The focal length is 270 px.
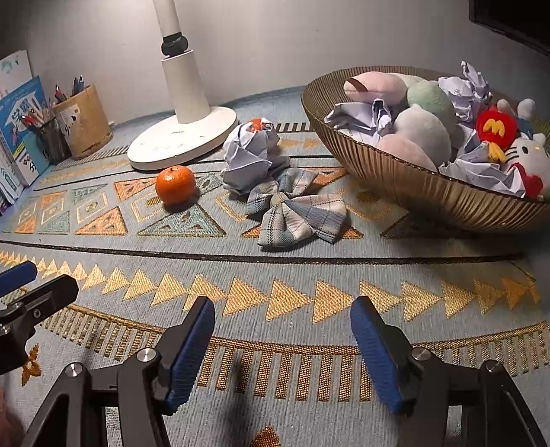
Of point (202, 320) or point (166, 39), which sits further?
point (166, 39)

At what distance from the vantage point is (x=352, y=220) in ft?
0.650

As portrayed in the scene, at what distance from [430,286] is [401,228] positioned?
53 millimetres

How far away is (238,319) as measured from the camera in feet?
0.504

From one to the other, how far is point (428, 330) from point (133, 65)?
518 mm

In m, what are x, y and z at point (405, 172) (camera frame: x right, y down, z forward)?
(0.065, -0.026, 0.122)

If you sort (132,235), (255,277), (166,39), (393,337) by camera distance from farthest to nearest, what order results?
(166,39) > (132,235) > (255,277) > (393,337)

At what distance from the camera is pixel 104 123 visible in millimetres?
408

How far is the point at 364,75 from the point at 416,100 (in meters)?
0.049

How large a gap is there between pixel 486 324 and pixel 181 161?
12.73 inches

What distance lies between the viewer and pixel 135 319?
0.161 metres

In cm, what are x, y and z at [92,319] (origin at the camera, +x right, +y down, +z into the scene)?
(-14.2, 7.3, 16.3)

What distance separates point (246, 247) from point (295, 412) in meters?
0.118

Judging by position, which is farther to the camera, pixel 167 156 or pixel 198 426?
pixel 167 156

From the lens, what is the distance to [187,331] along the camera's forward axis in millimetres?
86

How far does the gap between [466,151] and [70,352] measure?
0.335 m

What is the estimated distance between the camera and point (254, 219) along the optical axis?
0.214 m

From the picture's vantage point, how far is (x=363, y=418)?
0.334 feet

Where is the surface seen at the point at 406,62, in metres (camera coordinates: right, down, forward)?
(0.180, -0.226, 0.289)

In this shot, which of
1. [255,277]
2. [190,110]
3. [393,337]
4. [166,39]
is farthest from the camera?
[190,110]

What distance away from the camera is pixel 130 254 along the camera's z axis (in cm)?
20.7

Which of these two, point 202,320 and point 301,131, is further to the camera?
point 301,131

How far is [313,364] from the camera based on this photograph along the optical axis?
128mm
